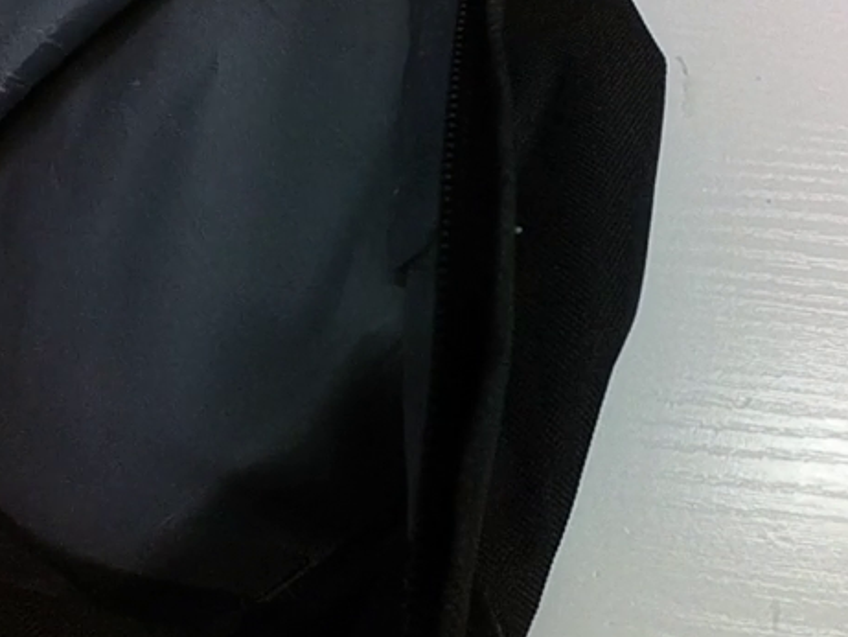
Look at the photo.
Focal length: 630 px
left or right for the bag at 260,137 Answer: left
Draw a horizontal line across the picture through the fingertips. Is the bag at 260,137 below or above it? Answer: above
